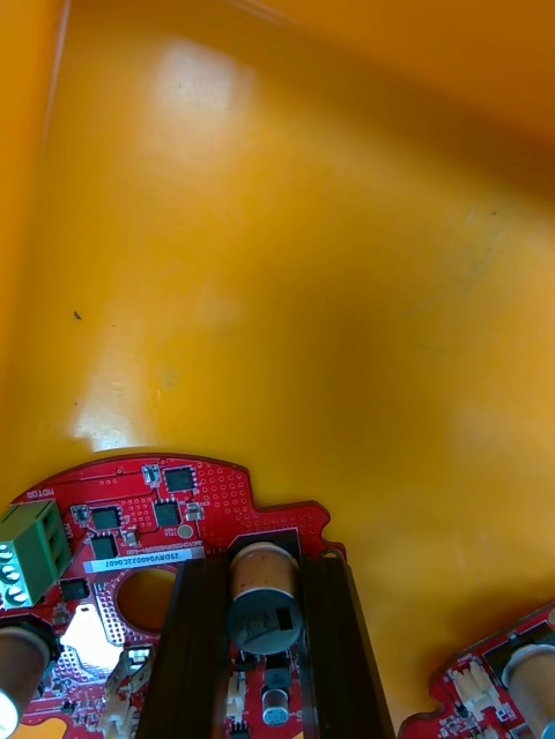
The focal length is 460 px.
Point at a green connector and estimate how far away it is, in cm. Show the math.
Pixel: (32, 552)
Endpoints: (35, 501), (35, 605)
Span in the image = 605 - 501 = 104 px
Real span ~ 2.1 cm
Depth = focal length * real span / span in the image = 460 * 2.1 / 104 = 9.3 cm
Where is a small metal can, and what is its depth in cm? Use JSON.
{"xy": [263, 595], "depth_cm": 8.8}
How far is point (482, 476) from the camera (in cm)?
9.9
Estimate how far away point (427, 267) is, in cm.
8.2
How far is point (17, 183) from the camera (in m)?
0.078
